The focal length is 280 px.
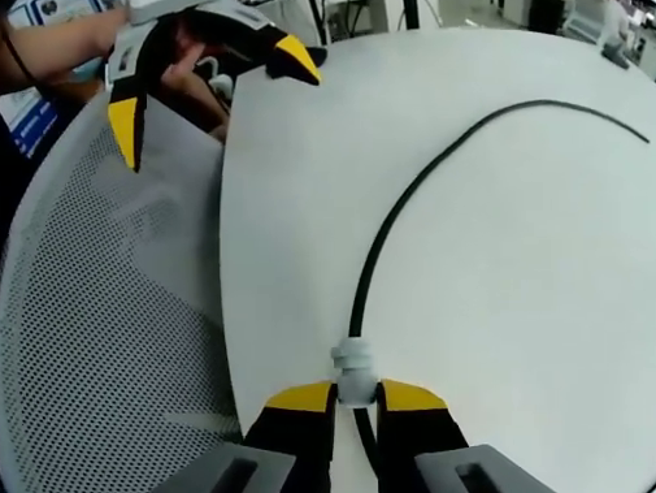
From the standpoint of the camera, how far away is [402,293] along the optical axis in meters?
0.165

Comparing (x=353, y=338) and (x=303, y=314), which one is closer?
(x=353, y=338)

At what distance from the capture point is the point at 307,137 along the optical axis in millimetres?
264

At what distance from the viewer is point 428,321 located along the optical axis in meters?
0.153

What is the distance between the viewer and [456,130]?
226mm

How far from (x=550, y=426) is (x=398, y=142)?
0.833 ft

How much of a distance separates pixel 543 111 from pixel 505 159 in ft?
0.423

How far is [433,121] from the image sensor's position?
238 mm

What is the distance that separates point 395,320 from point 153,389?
175mm

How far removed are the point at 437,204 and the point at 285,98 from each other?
0.252 m

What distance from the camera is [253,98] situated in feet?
1.137

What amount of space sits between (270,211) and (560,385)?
0.823 ft

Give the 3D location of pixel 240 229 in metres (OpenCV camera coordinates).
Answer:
(-0.073, -0.014, 0.223)

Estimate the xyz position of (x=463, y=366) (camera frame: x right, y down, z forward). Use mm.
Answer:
(77, 69, 134)

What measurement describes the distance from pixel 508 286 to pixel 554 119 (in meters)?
0.235

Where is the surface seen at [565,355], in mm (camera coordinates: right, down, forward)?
(149, 70, 114)

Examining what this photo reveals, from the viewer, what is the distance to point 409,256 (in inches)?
6.93

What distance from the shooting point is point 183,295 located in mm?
202

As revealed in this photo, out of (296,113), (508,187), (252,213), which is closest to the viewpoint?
(508,187)

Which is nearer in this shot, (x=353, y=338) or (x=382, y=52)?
(x=353, y=338)

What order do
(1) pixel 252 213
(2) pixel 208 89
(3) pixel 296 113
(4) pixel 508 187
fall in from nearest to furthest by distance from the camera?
(4) pixel 508 187, (1) pixel 252 213, (3) pixel 296 113, (2) pixel 208 89

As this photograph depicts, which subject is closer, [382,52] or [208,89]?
[382,52]

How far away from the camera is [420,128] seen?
0.237m
